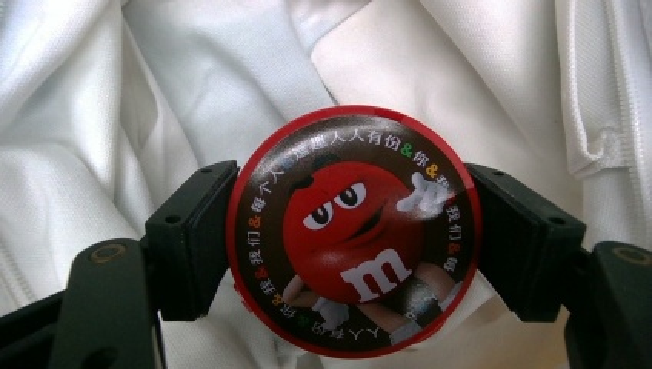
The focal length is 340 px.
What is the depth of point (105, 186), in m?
0.118
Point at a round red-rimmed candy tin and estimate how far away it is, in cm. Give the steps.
Pixel: (354, 216)
Endpoints: (226, 232), (479, 232)
Apparent size = 479 − 226 = 253 px
True size ≈ 5.7 cm
Depth = focal length × true size ÷ apparent size = 340 × 5.7 ÷ 253 = 7.7 cm
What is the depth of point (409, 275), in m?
0.074
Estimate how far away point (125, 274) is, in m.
0.061
